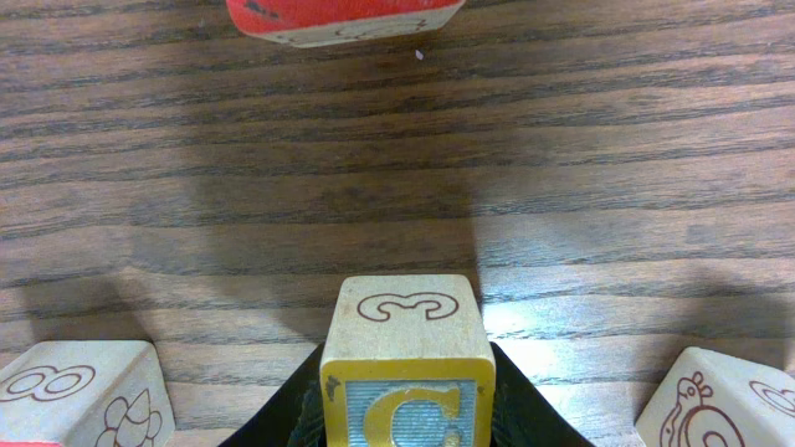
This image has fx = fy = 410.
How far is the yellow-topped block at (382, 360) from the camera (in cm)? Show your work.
Physical span ≈ 2.9 cm
Opposite edges: (322, 360), (493, 360)
Span in the image = 493 − 322 = 171 px
Depth = focal length × physical span ÷ span in the image = 410 × 2.9 ÷ 171 = 7.0 cm
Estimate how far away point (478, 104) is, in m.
0.081
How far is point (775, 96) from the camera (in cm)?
8.0
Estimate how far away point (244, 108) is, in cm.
8.1
